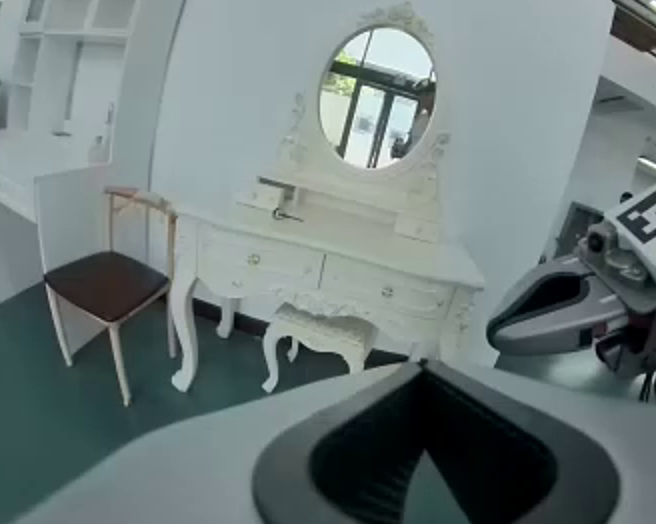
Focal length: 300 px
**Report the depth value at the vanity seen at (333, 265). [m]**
about 0.96 meters

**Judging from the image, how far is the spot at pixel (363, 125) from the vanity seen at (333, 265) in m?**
about 0.68 meters

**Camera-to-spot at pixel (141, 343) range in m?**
about 1.49 meters

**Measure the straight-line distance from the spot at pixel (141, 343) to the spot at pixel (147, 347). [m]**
about 0.04 meters

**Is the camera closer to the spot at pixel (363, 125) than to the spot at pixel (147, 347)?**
yes

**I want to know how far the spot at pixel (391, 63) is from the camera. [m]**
about 1.10 meters

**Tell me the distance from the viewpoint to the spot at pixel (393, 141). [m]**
about 1.24 meters

